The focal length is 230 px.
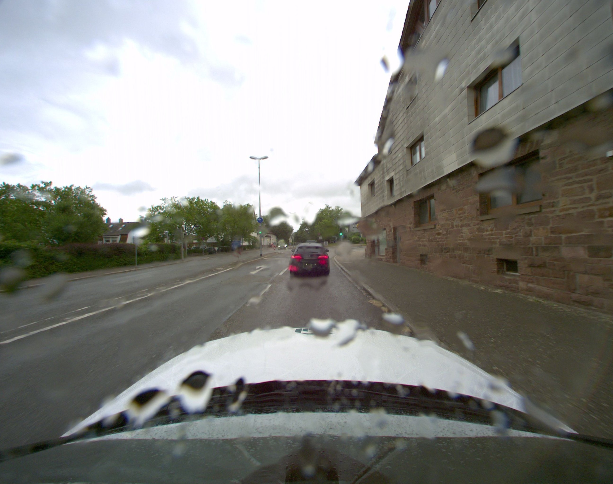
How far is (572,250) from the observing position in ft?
14.0

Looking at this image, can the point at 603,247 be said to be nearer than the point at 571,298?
Yes

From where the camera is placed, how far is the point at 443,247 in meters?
8.22

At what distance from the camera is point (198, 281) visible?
904 centimetres

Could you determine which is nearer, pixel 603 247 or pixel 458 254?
pixel 603 247

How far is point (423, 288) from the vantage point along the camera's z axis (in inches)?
261

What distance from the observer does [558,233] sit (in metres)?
4.61

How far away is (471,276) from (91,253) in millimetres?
21401

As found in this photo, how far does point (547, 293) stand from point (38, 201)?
218 feet

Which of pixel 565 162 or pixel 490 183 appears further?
pixel 490 183

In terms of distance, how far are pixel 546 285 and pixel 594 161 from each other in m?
2.42

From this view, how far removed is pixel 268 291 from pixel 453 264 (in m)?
6.22

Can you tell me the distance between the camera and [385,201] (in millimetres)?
13409

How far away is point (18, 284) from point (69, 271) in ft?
12.1

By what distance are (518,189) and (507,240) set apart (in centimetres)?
128

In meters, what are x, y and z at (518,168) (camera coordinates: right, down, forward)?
(5.15, -1.78, 5.69)

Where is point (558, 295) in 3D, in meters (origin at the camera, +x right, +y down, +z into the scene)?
(4.92, 1.07, 4.56)

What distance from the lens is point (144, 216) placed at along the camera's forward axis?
45985 mm

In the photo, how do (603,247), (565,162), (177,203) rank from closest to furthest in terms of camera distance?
(603,247)
(565,162)
(177,203)

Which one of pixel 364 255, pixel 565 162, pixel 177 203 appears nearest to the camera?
pixel 565 162

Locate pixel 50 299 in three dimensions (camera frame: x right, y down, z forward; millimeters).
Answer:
(-7726, 1723, 6801)

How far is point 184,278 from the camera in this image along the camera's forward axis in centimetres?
968

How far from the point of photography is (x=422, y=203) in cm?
1037
